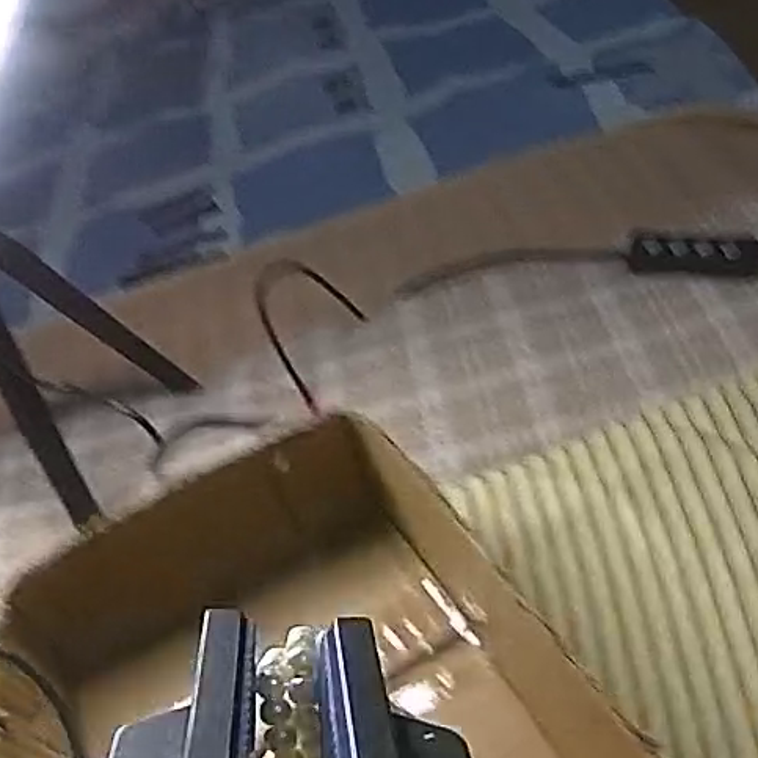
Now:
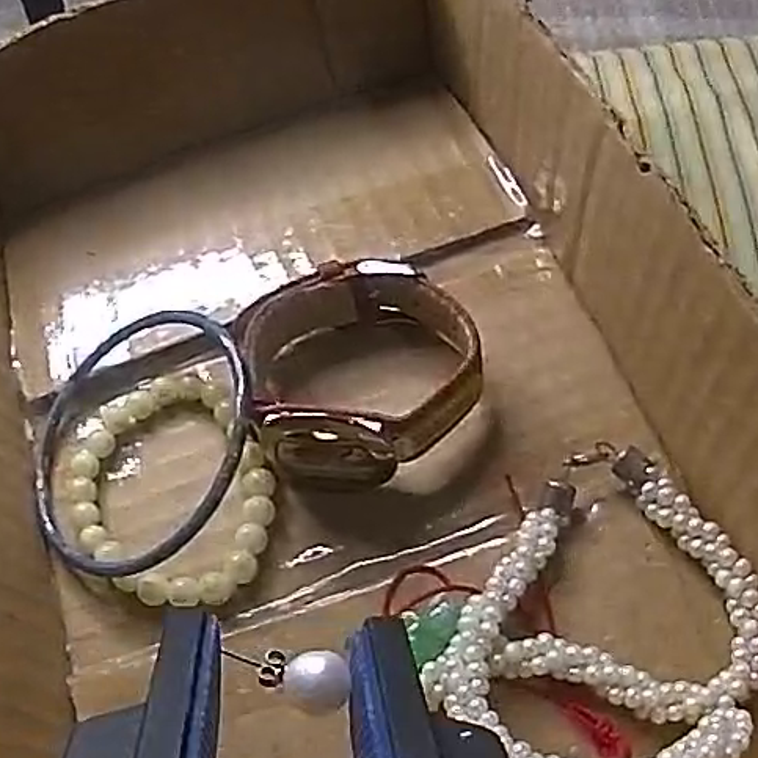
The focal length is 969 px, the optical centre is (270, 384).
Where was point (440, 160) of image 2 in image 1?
[394, 592]
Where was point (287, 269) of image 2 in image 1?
hidden
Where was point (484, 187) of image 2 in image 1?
[430, 609]
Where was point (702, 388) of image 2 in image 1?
[589, 748]
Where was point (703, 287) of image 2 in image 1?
[573, 686]
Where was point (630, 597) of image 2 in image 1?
out of view
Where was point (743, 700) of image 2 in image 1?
out of view
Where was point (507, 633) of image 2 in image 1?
out of view
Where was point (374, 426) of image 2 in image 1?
out of view
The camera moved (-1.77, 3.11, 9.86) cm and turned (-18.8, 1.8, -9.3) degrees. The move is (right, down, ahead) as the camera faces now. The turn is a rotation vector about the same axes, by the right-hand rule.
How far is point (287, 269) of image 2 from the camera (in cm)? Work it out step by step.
In image 1: hidden, so can't triangulate
Estimated depth: about 27.4 cm
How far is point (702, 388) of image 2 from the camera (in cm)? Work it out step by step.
In image 1: (589, 748)
Lens distortion: too large to triangulate
Estimated depth: about 19.7 cm
